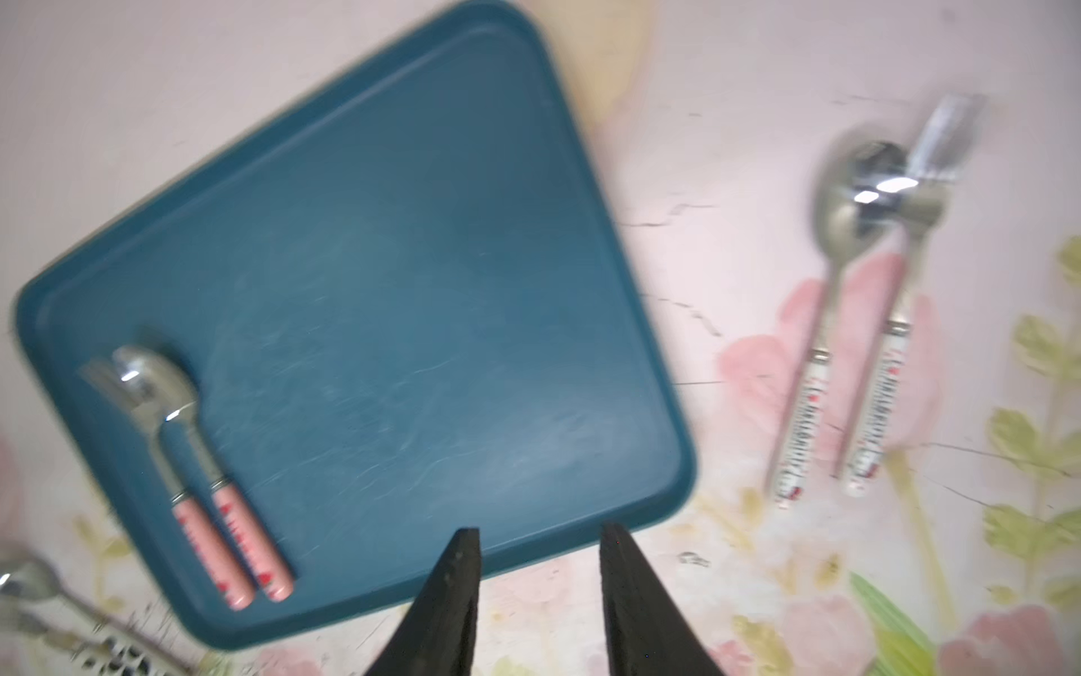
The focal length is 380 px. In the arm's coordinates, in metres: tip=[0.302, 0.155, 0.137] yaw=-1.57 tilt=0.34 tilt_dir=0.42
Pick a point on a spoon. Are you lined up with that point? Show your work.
Spoon: pixel (148, 372)
Spot straight below the gripper: (568, 392)
Gap right in the image ≈ -0.258 m
Gap up in the image ≈ 0.005 m
Image right, in the arm's axes = (cos(yaw), sin(yaw)) = (cos(-1.57), sin(-1.57)) = (0.001, -1.000)
Image up, in the arm's axes = (-sin(yaw), cos(yaw)) = (1.000, 0.001)
Move = gap right × image right + gap up × image up = -0.258 × (0.001, -1.000) + 0.005 × (1.000, 0.001) = (0.005, 0.258) m
Target = tip + move = (0.302, 0.155) + (0.005, 0.258) = (0.307, 0.413) m
Length of the move = √(0.005² + 0.258²) = 0.258 m
Lined up (within 0.02 m)? 0.258 ≥ 0.02, so no
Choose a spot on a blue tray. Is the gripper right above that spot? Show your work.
Blue tray: pixel (377, 278)
Spot straight below the gripper: (568, 392)
Gap right in the image ≈ -0.111 m
Gap up in the image ≈ 0.059 m
Image right, in the arm's axes = (cos(yaw), sin(yaw)) = (cos(-1.57), sin(-1.57)) = (0.001, -1.000)
Image up, in the arm's axes = (-sin(yaw), cos(yaw)) = (1.000, 0.001)
Move = gap right × image right + gap up × image up = -0.111 × (0.001, -1.000) + 0.059 × (1.000, 0.001) = (0.059, 0.111) m
Target = tip + move = (0.302, 0.155) + (0.059, 0.111) = (0.361, 0.266) m
Length of the move = √(0.059² + 0.111²) = 0.126 m
Lined up (within 0.02 m)? 0.126 ≥ 0.02, so no
